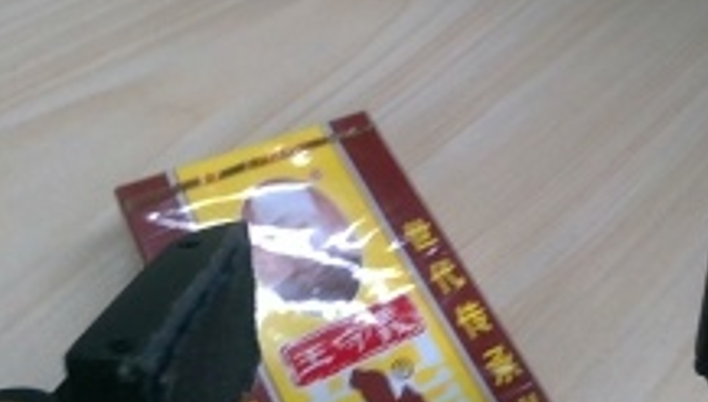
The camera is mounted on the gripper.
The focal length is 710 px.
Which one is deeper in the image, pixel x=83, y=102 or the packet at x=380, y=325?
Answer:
pixel x=83, y=102
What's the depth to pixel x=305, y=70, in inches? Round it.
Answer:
8 in
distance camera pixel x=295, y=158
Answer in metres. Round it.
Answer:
0.16 m
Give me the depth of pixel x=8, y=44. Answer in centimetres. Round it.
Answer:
20 cm
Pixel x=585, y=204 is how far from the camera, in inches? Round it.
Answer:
8 in
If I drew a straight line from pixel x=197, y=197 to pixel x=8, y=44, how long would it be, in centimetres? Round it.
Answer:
9 cm
